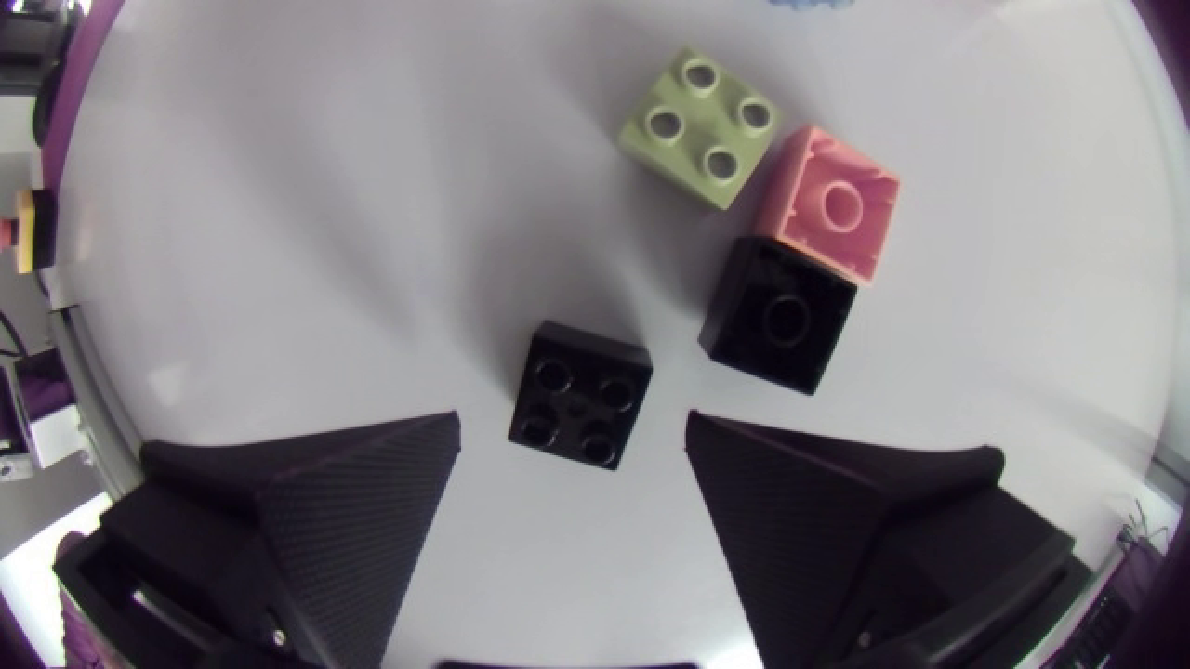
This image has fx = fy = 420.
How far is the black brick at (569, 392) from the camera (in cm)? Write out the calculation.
True size ≈ 3.2 cm
Endpoints: (521, 379), (639, 413)
Size in pixels = √((639 - 521)² + (413 - 379)²) = 123 px
Distance from the camera = focal length · true size / size in pixels = 420 · 3.2 / 123 = 10.9 cm
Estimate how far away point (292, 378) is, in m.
0.136
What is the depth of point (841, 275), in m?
0.092
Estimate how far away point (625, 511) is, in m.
0.132
